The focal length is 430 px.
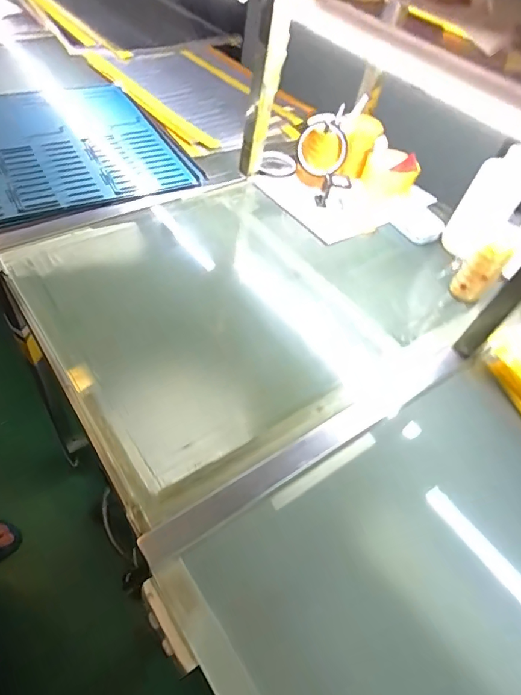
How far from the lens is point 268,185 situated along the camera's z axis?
863mm

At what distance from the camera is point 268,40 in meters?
0.687

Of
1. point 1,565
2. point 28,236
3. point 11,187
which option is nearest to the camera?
point 28,236

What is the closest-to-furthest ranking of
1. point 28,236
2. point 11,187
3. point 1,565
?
point 28,236
point 11,187
point 1,565

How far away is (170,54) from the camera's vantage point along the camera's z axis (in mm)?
1257

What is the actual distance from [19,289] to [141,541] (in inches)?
16.21

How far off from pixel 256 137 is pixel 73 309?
470 mm

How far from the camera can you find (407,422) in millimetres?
853

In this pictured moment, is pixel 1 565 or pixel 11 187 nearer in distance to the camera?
pixel 11 187

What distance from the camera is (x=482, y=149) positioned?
912 mm

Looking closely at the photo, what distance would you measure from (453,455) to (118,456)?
2.014 ft

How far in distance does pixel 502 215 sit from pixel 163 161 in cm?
60.7

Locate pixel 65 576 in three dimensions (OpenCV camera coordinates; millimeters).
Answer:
(-563, 644, 1140)

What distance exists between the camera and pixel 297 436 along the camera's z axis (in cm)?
51.1

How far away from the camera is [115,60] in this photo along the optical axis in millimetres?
1149

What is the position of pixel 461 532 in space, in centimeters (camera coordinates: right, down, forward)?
(33.1, 32.0, 77.7)

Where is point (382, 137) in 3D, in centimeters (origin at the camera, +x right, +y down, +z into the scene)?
(21.8, -39.8, 87.8)

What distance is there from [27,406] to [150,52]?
1.152m

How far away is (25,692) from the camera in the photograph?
94.1cm

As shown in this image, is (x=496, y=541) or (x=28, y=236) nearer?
(x=28, y=236)

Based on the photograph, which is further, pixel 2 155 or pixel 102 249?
pixel 2 155

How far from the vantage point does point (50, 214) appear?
0.701 metres

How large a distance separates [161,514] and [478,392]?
603 millimetres
